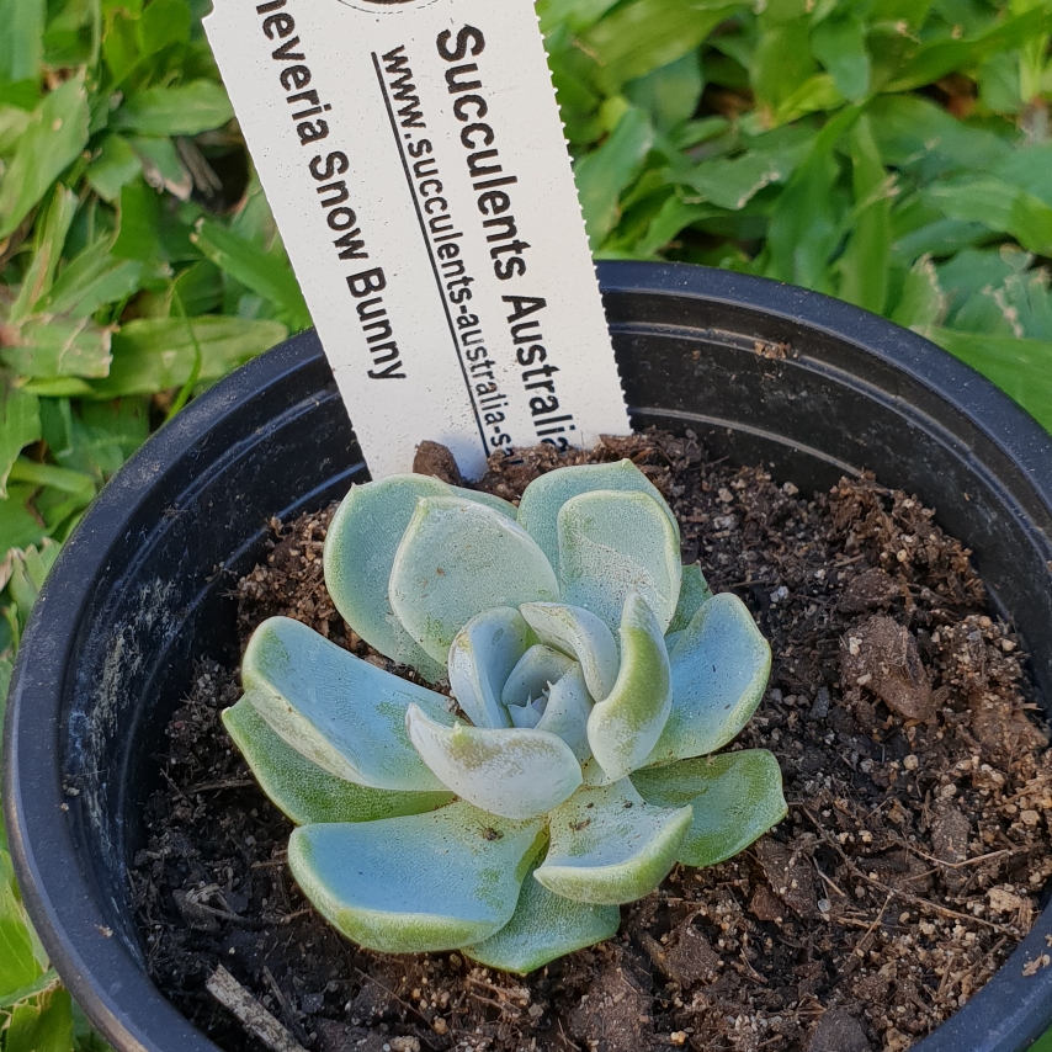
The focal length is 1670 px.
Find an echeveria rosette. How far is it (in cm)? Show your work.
Position in the image: (535, 707)
Opposite edges: (288, 816), (747, 614)
Span in pixels = √((747 − 288)² + (816 − 614)²) = 501 px
Physical span ≈ 4.6 cm
Depth = focal length × physical span / span in pixels = 1670 × 4.6 / 501 = 15.3 cm
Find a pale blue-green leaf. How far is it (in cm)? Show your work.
Position in the image: (414, 872)
Opposite edges: (296, 880), (527, 867)
Span in pixels = √((527 − 296)² + (880 − 867)²) = 231 px
Physical span ≈ 2.1 cm
Depth = focal length × physical span / span in pixels = 1670 × 2.1 / 231 = 15.2 cm
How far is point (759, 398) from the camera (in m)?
0.18
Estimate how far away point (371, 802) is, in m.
0.16
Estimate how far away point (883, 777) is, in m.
0.16
